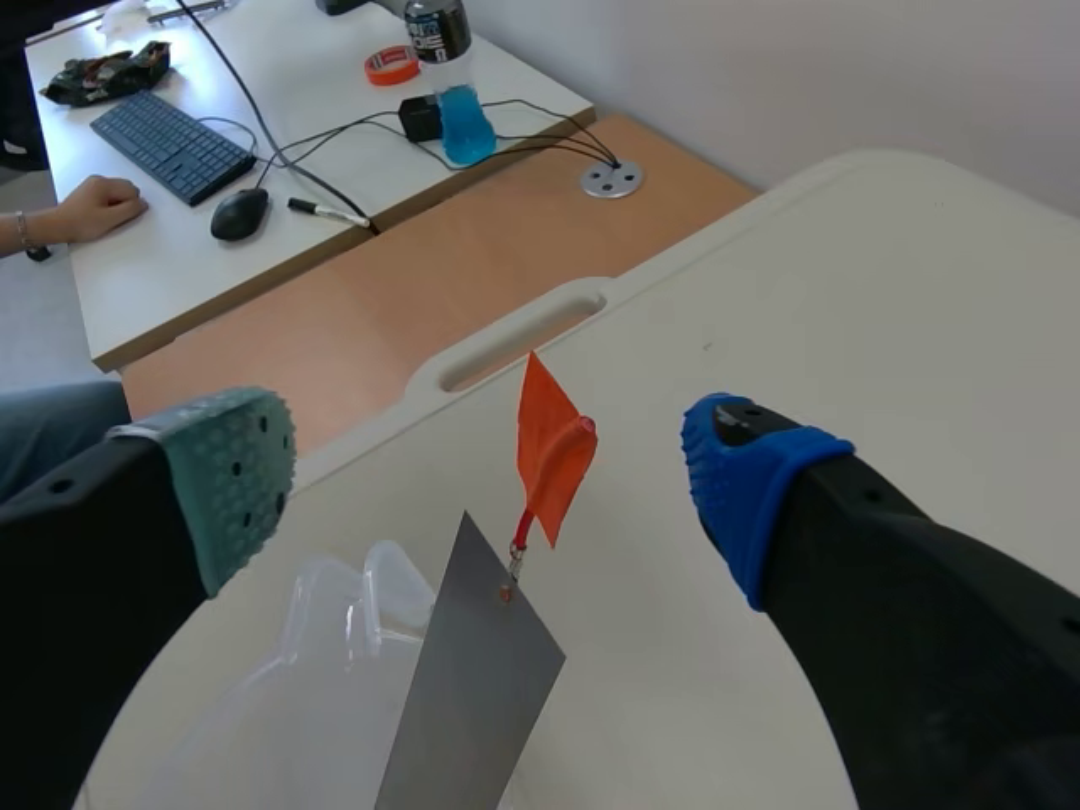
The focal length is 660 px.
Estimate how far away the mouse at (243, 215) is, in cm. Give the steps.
True span ≈ 6.2 cm
Opposite edges: (213, 215), (264, 215)
Apparent span = 264 - 213 = 51 px
Distance = focal length × true span / apparent span = 660 × 6.2 / 51 = 80.2 cm
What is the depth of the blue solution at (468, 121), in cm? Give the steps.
True span ≈ 6.0 cm
Opposite edges: (442, 134), (485, 114)
Apparent span = √((485 - 442)² + (134 - 114)²) = 47 px
Distance = focal length × true span / apparent span = 660 × 6.0 / 47 = 84.3 cm
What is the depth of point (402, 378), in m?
0.651
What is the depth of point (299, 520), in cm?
30.7
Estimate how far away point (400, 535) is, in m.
0.297
